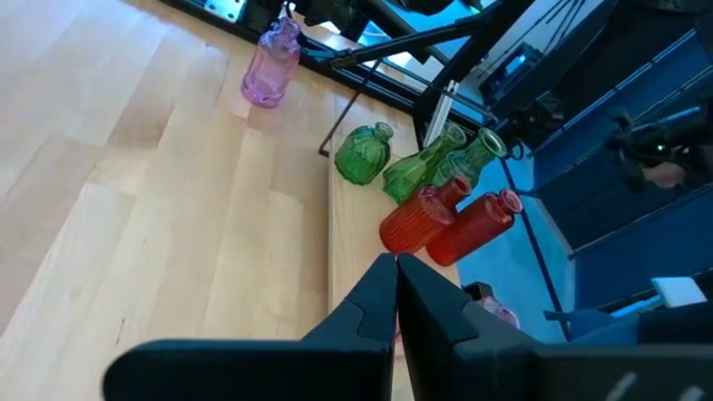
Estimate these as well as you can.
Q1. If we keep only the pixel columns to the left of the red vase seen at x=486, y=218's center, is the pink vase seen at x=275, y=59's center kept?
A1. Yes

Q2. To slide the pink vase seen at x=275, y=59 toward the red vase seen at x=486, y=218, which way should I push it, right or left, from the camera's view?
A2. Right

